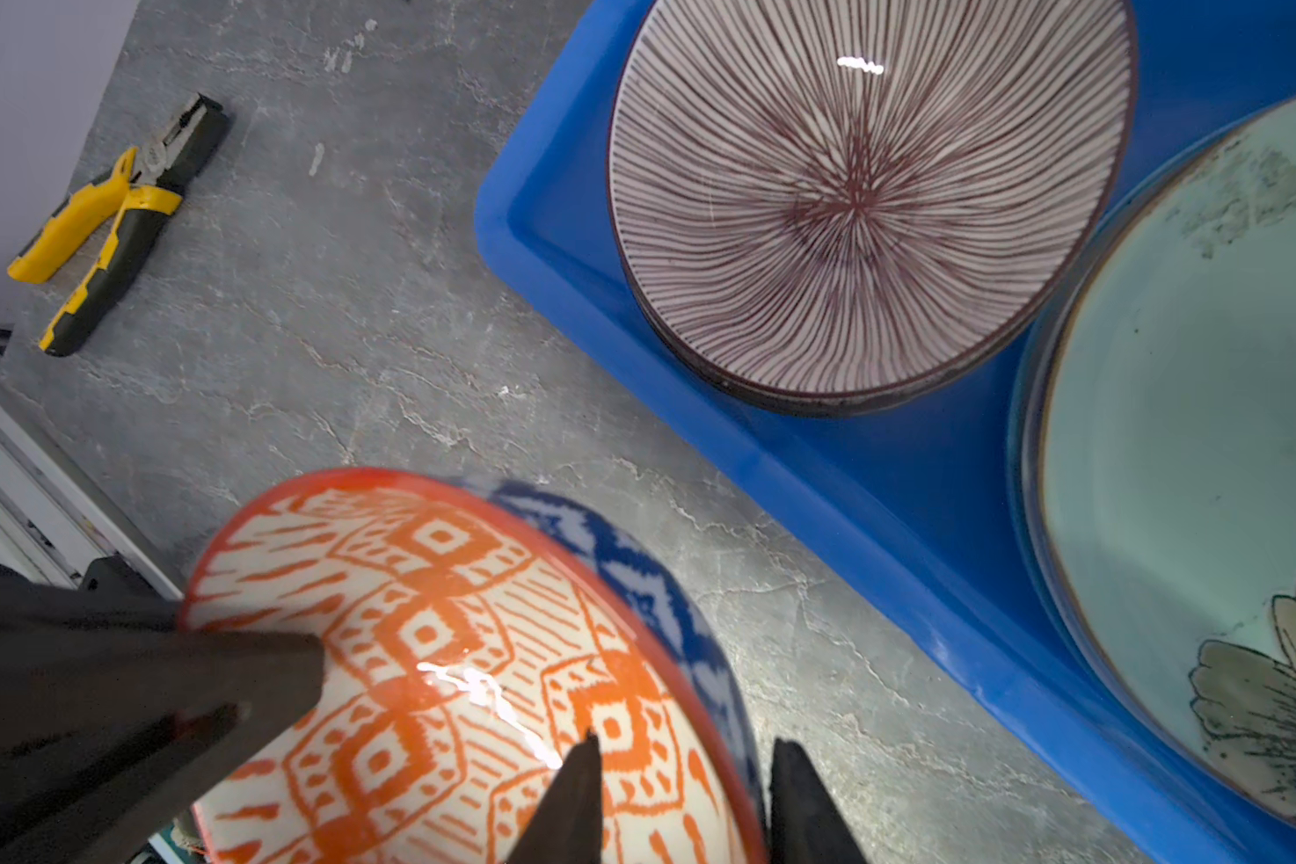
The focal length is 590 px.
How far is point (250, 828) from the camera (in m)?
0.122
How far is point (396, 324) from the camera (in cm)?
29.8
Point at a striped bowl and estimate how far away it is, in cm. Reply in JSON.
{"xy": [870, 169], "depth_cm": 17.4}
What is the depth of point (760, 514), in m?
0.248
